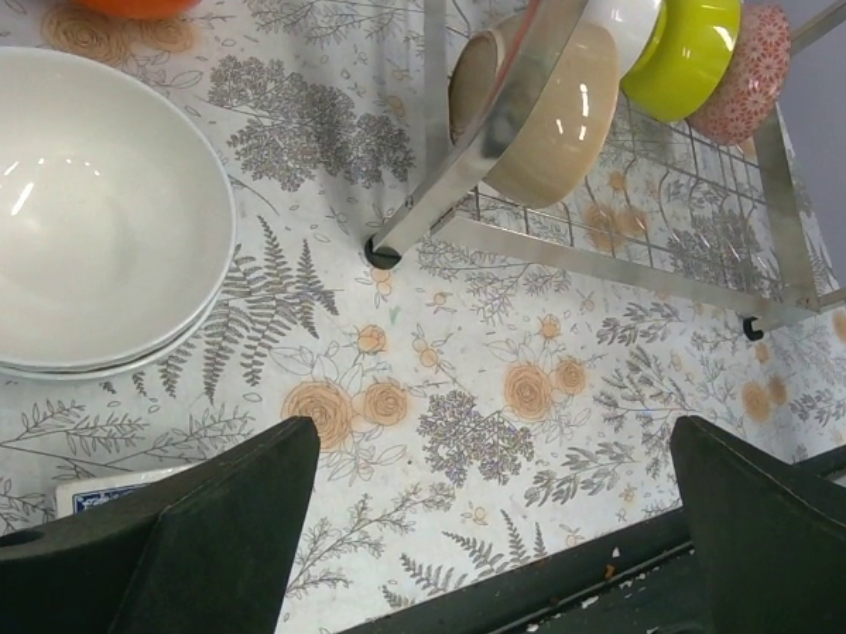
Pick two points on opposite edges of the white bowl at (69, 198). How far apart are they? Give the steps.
Physical size ≈ 11.6 cm
Edges: (70, 55), (70, 369)
Apparent size = 369 − 55 = 314 px
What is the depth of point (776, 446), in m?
0.563
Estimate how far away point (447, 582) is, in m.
0.352
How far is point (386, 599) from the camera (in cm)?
33.0
